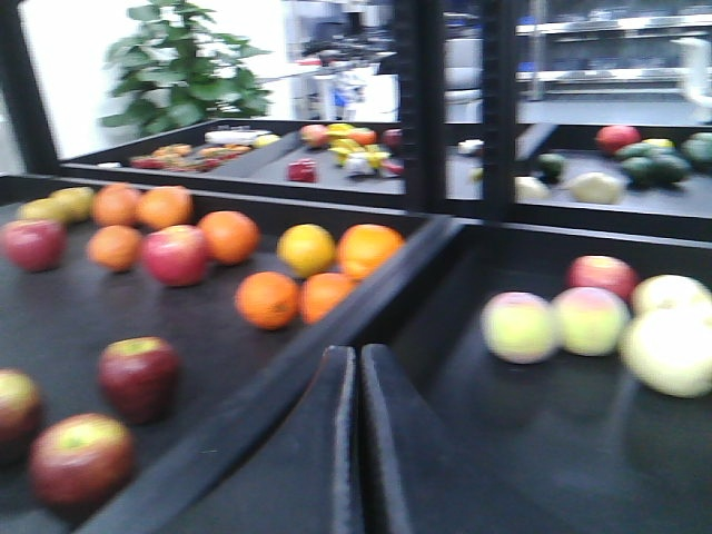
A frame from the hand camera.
<question>Which is nearest the camera out of the spot at column 490, row 475 and the spot at column 675, row 238?
[A] the spot at column 675, row 238 [B] the spot at column 490, row 475</question>
<answer>B</answer>
<question>How far back from the lens is the spot at column 471, row 468?
[A] 74 millimeters [B] 37 millimeters [C] 147 millimeters</question>
<answer>A</answer>
<question>The spot at column 490, row 475 from the spot at column 682, row 157, distance?
[A] 352 millimeters [B] 723 millimeters [C] 171 millimeters [D] 1487 millimeters</question>
<answer>D</answer>
